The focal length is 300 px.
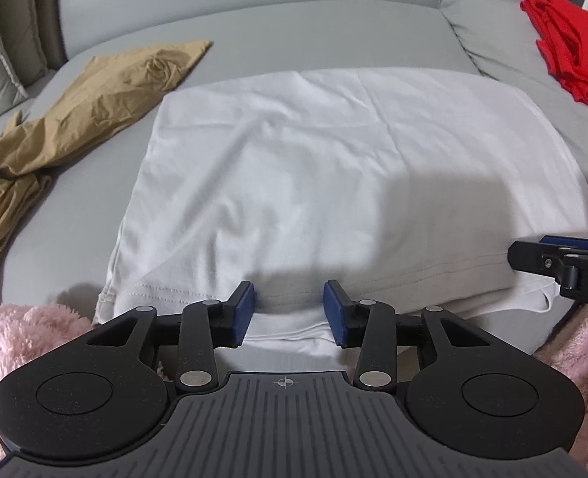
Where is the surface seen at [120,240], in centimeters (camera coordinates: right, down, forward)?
(-12.4, 0.2, 19.2)

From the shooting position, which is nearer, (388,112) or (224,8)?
(388,112)

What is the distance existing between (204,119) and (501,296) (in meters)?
0.280

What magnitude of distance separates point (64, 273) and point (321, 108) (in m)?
0.277

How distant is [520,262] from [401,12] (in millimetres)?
496

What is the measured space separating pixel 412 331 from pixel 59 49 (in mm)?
898

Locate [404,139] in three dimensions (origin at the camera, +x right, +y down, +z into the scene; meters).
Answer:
(0.096, -0.085, 0.241)

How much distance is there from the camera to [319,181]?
21.7cm

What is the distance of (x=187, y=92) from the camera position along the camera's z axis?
0.945ft

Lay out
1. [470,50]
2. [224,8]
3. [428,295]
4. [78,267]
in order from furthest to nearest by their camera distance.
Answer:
1. [224,8]
2. [470,50]
3. [78,267]
4. [428,295]

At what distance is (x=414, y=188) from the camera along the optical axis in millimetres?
211

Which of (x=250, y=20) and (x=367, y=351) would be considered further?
(x=250, y=20)

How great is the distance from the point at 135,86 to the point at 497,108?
16.77 inches

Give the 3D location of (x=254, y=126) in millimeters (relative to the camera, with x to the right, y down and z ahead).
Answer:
(-35, -98, 252)

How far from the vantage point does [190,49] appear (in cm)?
37.6

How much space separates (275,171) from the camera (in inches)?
8.76

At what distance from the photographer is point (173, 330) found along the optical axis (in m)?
0.090

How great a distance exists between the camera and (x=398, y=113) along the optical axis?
0.263 metres

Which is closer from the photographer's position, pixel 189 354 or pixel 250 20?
pixel 189 354

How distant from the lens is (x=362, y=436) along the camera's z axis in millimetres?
46

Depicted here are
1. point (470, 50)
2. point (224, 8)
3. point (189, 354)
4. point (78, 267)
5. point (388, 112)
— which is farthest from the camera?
point (224, 8)

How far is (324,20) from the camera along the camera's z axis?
0.385 m

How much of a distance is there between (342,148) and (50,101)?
0.543m
